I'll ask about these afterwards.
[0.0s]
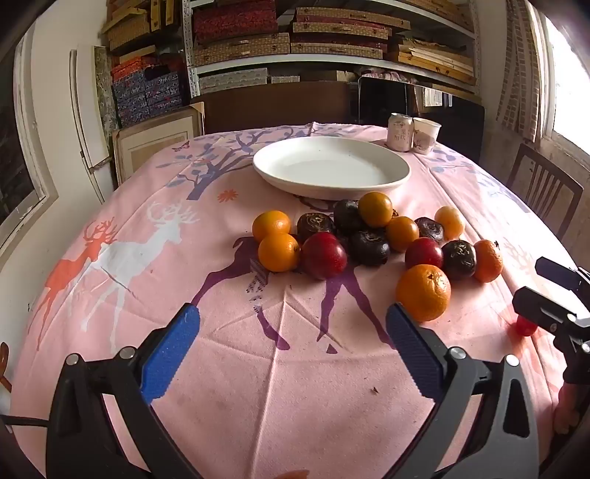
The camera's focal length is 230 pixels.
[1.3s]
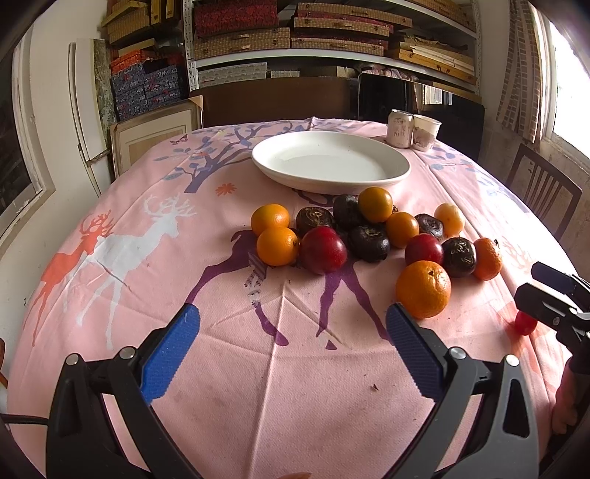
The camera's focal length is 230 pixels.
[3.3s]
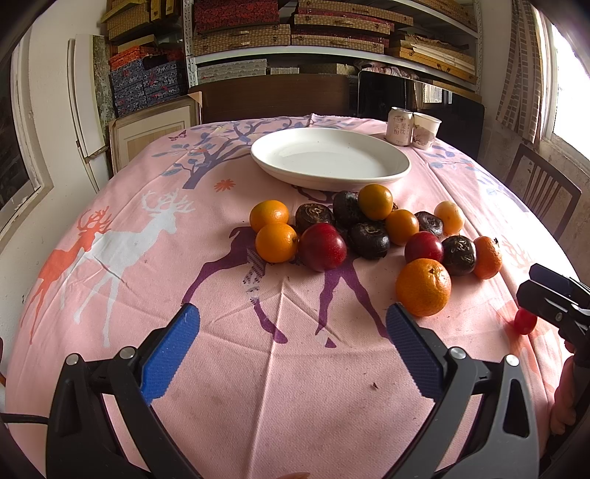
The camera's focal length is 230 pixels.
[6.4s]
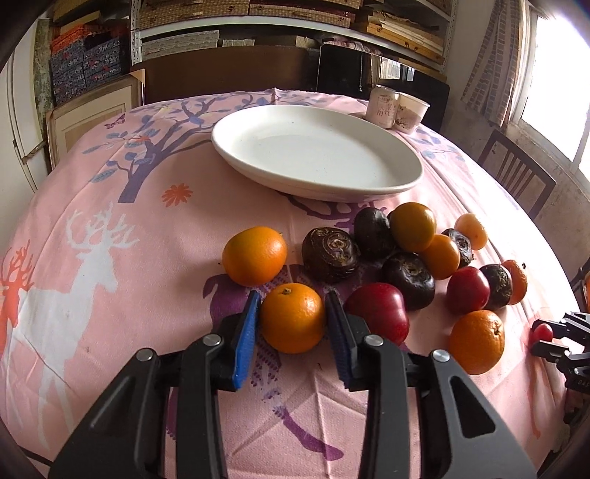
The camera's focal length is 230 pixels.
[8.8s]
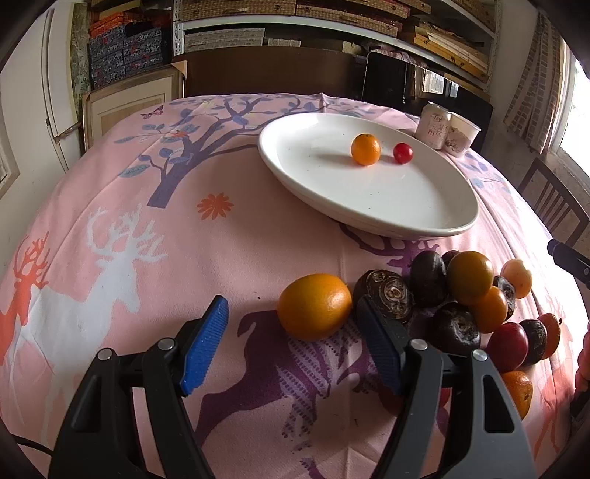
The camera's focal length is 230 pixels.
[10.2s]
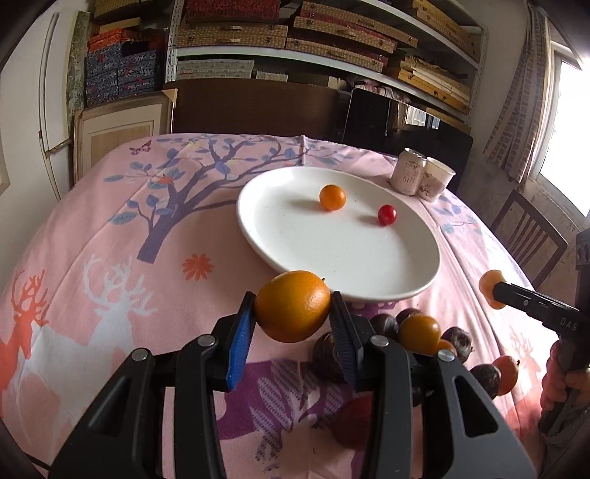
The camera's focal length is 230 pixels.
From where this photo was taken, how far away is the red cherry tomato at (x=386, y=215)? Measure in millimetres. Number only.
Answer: 301
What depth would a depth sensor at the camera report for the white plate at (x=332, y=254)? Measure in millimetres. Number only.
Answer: 248
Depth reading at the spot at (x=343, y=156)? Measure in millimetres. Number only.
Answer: 519
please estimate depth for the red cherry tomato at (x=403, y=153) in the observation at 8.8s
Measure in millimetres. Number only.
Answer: 263
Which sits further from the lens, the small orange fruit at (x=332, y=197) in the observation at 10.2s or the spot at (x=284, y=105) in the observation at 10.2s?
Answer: spot at (x=284, y=105) in the observation at 10.2s
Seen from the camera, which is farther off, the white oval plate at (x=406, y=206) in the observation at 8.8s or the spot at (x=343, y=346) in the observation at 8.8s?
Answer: white oval plate at (x=406, y=206) in the observation at 8.8s
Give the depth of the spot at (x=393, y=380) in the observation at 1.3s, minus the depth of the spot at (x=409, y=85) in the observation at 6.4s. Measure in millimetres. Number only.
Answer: -872
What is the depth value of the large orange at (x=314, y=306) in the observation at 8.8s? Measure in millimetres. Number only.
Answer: 105
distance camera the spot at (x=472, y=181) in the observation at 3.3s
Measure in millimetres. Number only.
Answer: 332
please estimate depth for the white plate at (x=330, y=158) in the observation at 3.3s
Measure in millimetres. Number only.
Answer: 371
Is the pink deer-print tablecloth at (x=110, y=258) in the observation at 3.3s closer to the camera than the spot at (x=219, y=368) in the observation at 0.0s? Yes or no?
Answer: no
